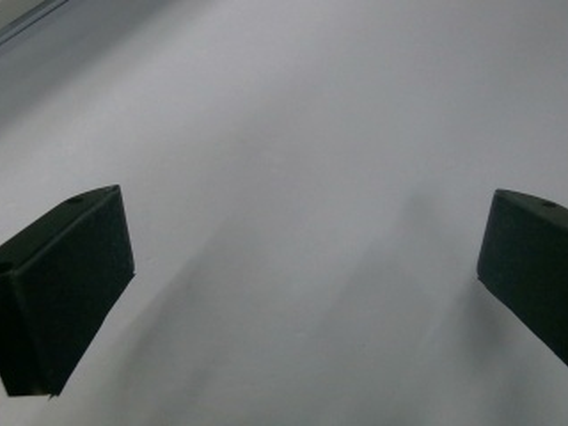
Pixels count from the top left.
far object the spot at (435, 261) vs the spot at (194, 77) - the spot at (194, 77)
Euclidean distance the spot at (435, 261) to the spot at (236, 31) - 12.3 centimetres
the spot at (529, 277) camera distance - 7.8 centimetres
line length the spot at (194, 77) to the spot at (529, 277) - 13.3 centimetres
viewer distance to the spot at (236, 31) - 16.4 centimetres
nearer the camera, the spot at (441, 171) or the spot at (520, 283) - the spot at (520, 283)
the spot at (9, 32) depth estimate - 16.2 centimetres
